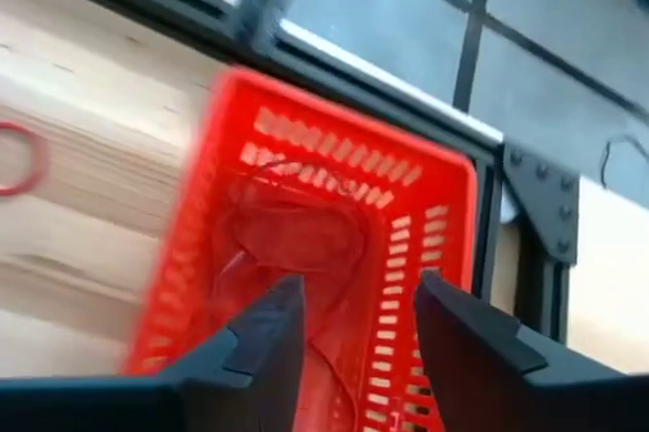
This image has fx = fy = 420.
You're looking through the wrist camera. How would you move to aim straight at the red basket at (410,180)?
[1] right by 2.9 centimetres; up by 0.4 centimetres
[2] left by 2.9 centimetres; up by 0.4 centimetres

1

How far do I shift left or right to line up with the black frame rail?
[1] left by 5.4 centimetres
[2] right by 5.4 centimetres

1

Relative to the claw's center line in the wrist camera, how far up or down is the black frame rail?
[1] down by 6.9 centimetres
[2] up by 6.9 centimetres

2

tcp to the red basket along the approach axis, how far
[1] 6.0 centimetres
[2] 9.1 centimetres

2

I need the approach-axis distance from the fingertips to the black frame rail.
[1] 6.3 centimetres
[2] 11.9 centimetres

2

